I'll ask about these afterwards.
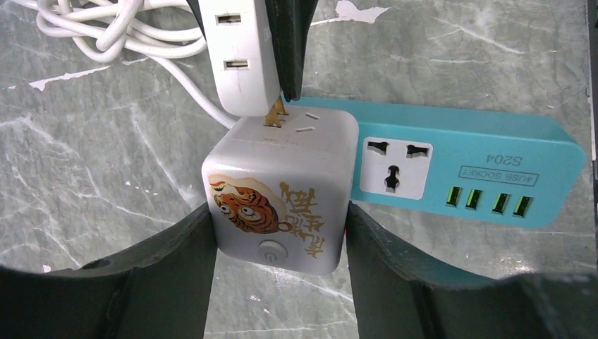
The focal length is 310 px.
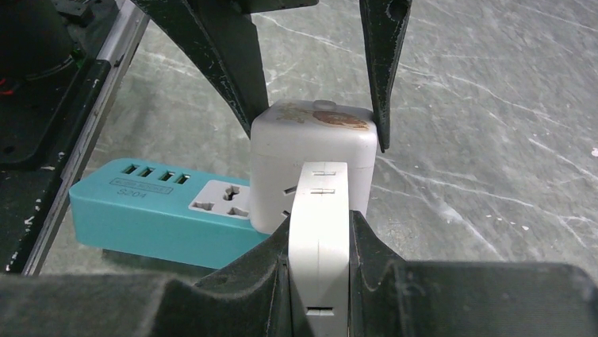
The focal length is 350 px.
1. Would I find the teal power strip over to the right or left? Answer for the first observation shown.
Right.
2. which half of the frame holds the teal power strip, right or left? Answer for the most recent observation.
Left.
